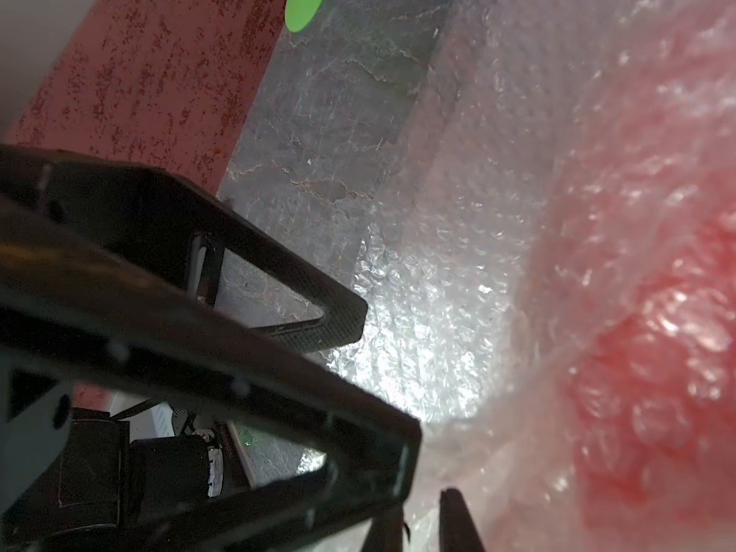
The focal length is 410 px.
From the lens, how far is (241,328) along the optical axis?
0.206ft

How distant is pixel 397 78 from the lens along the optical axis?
0.971 ft

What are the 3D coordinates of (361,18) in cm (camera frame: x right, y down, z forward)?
(-0.3, -19.6, 34.2)

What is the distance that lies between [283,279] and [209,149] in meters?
0.475

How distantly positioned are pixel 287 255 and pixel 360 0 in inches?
11.54

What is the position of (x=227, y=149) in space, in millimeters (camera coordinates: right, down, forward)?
(-181, -155, 571)

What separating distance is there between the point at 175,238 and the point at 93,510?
0.242m

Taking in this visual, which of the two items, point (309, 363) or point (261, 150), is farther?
point (261, 150)

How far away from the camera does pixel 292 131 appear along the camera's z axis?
39.7 centimetres

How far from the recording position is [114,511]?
297 mm

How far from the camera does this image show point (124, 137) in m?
0.507

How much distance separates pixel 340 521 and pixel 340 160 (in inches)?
11.32

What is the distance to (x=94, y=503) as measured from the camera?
29.1cm

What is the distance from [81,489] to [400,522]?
11.75 inches

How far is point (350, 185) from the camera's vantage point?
1.031 feet

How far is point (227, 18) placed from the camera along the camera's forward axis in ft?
1.633

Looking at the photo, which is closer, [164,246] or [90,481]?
[164,246]

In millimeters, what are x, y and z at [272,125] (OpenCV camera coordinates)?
(-92, -140, 428)

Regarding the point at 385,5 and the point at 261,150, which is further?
the point at 261,150

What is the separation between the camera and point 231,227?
13.9 cm

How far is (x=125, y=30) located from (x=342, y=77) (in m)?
0.266

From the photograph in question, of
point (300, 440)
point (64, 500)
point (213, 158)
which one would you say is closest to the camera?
point (300, 440)

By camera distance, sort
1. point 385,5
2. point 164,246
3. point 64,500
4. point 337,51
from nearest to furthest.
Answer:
point 164,246, point 64,500, point 385,5, point 337,51
